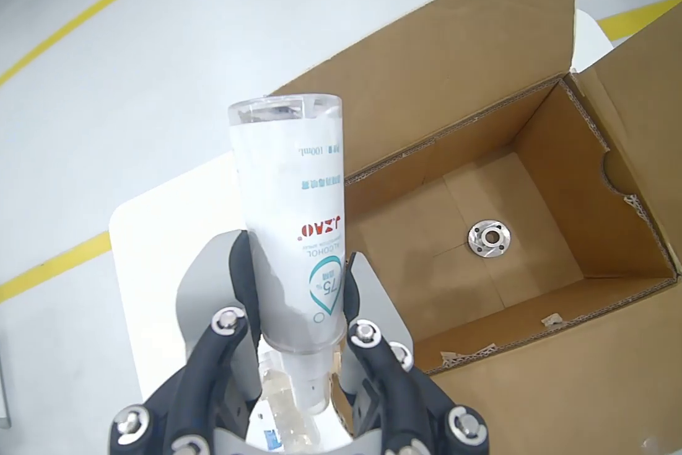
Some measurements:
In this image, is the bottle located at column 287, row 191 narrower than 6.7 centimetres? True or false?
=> True.
